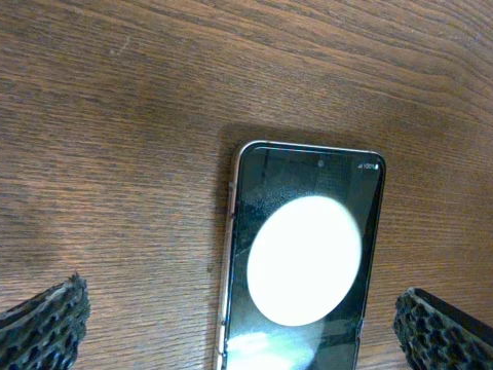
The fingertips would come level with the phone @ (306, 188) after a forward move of 5 cm.
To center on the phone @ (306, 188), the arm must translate right.
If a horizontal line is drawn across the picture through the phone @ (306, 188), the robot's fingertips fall below it.
